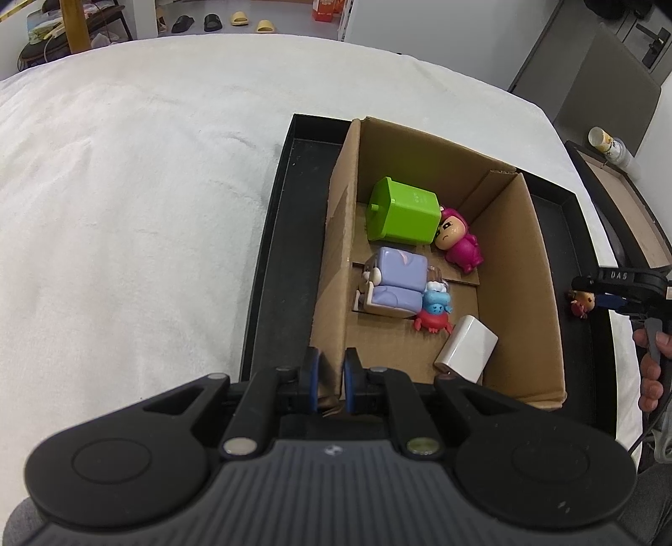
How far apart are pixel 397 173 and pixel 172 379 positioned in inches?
9.76

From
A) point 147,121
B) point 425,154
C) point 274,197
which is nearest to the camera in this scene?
point 425,154

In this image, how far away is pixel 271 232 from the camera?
26.6 cm

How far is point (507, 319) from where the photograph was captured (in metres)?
0.228

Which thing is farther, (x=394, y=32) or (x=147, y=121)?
(x=394, y=32)

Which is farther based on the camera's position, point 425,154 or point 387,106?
point 387,106

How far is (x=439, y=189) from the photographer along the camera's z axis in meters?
0.264

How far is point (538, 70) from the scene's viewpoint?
1.054 meters

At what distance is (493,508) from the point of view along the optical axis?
3.9cm

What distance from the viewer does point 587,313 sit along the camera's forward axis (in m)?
0.313

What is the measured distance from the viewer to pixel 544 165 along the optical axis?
437mm

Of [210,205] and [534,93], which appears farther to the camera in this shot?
[534,93]

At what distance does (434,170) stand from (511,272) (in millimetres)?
108

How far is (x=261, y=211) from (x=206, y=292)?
9.3cm

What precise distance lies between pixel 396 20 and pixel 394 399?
1.701 m

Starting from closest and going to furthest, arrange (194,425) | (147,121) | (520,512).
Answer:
1. (520,512)
2. (194,425)
3. (147,121)

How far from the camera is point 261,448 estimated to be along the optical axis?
0.060 meters

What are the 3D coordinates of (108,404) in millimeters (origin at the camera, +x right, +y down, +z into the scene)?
(-179, 97, 189)

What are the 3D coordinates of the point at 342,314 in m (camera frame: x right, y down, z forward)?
(0.004, 0.014, 0.142)

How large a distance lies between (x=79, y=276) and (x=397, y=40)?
167.1cm

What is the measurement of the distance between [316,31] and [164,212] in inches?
76.66

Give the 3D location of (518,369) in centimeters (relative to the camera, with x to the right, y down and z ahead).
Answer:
(14.1, 6.6, 20.3)

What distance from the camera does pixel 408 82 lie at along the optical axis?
46.0 centimetres
